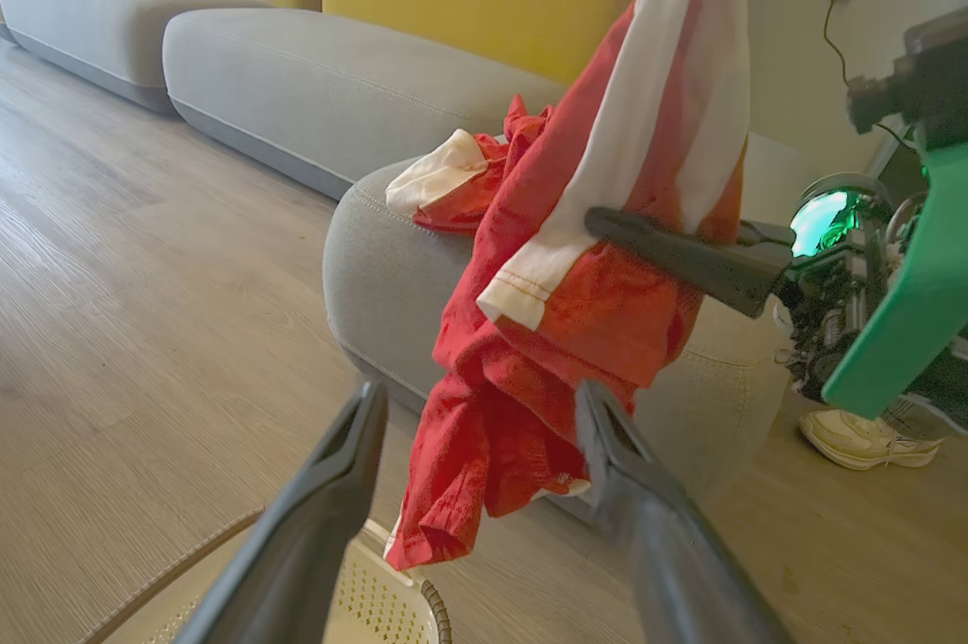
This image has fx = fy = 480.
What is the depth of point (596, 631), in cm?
54.9
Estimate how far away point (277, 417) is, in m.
0.71
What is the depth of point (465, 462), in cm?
25.1
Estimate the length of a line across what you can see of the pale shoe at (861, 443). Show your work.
Real size ≈ 24.8 cm
Edges: (799, 430), (934, 459)
Size in the image = sqrt((934 - 799)^2 + (459 - 430)^2) = 138 px
